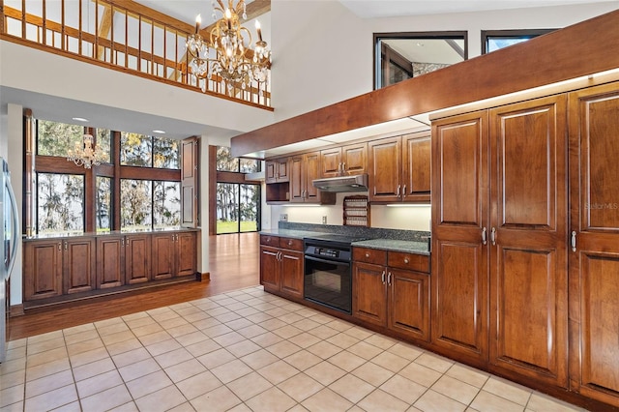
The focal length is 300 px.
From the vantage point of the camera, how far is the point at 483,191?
7.82ft

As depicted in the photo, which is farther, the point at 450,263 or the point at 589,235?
the point at 450,263

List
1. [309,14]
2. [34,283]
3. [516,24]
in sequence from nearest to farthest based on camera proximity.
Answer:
1. [516,24]
2. [34,283]
3. [309,14]

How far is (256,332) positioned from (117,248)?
2978 mm

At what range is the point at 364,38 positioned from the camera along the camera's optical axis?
416 cm

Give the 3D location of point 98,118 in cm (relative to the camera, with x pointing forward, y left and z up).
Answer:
(432, 305, 126)

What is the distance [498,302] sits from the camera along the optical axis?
229 centimetres

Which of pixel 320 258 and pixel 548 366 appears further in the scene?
pixel 320 258

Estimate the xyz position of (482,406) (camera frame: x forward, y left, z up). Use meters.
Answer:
(2.01, -1.16, -1.34)

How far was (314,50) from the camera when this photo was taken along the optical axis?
4.90 metres

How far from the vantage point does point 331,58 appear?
462 centimetres

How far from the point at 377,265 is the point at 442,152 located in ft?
4.19

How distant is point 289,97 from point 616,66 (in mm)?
4385

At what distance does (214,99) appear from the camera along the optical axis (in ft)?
15.8

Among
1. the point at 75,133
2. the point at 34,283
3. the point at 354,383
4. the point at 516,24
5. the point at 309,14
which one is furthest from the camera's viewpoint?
the point at 75,133

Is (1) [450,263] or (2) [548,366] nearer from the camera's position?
(2) [548,366]

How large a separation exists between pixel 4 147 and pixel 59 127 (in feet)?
19.3

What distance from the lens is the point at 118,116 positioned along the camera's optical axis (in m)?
4.23

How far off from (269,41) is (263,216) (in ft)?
29.2

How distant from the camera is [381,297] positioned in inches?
122

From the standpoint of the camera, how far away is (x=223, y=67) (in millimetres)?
3088

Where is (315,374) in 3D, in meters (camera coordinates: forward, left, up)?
(2.40, -0.05, -1.35)

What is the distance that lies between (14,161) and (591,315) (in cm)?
591
